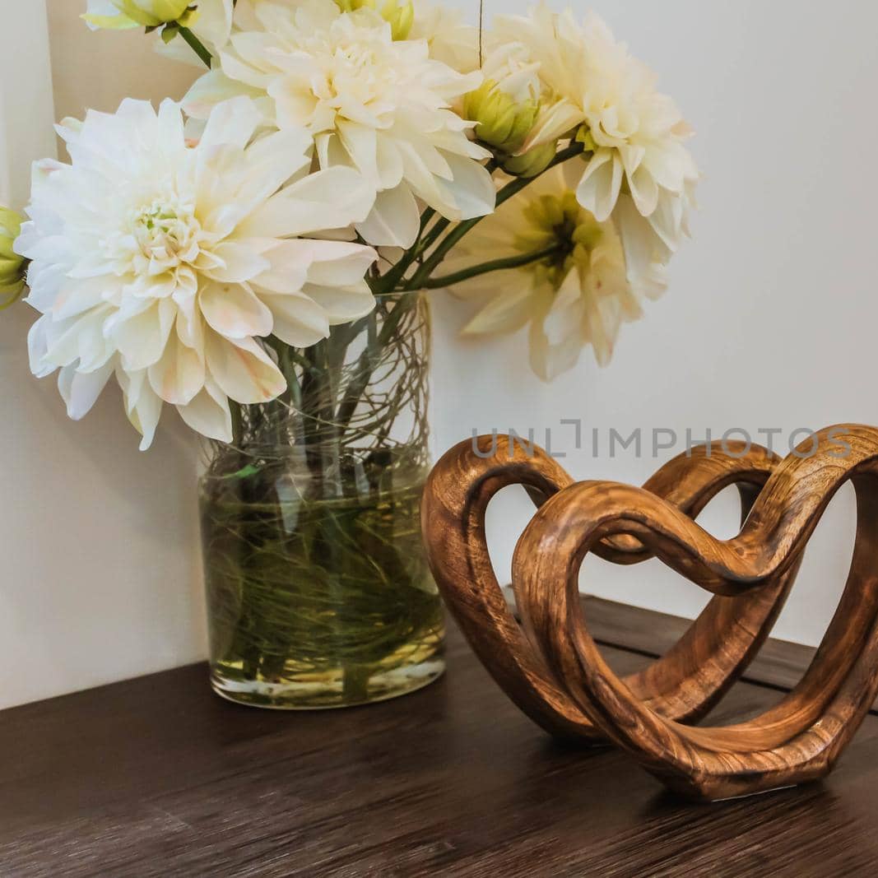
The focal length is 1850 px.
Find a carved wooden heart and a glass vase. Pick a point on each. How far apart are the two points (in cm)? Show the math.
Carved wooden heart: at (708, 564), depth ≈ 84.4 cm
Glass vase: at (327, 526), depth ≈ 98.5 cm
Difference across the image ≈ 20.0 cm
Depth difference = 98.5 - 84.4 = 14.1 cm
Distance = √(difference across the image² + depth difference²) = √(20.0² + 14.1²) = 24.5 cm
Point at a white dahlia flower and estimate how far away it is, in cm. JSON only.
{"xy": [186, 261], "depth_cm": 85.7}
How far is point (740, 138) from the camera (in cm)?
120.7
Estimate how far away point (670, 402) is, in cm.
125.3
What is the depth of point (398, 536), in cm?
101.3
